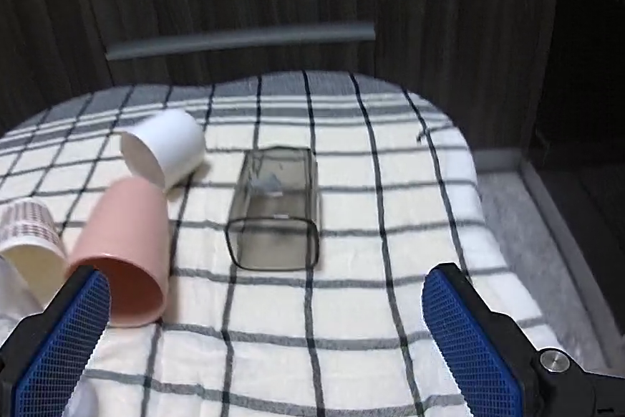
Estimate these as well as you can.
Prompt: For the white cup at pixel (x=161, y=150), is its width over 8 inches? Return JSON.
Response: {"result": false}

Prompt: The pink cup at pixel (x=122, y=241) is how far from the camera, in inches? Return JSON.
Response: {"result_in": 10.7}

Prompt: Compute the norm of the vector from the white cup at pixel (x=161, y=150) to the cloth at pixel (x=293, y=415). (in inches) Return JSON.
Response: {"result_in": 9.6}

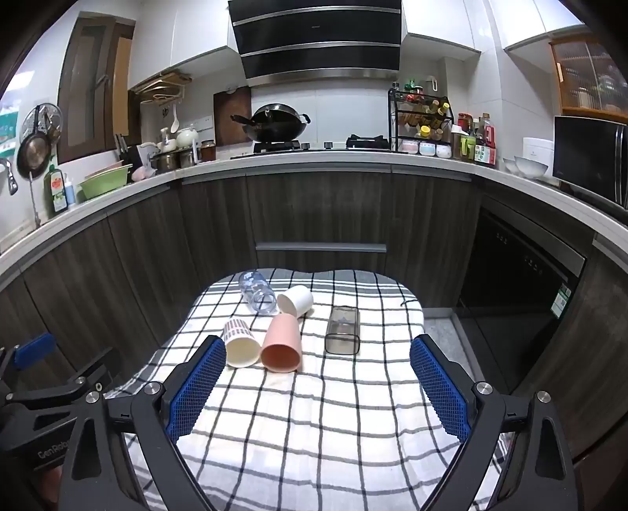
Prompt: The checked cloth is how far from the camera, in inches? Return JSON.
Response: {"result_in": 11.8}

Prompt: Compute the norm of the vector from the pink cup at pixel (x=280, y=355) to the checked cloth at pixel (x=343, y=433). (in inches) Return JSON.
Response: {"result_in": 7.3}

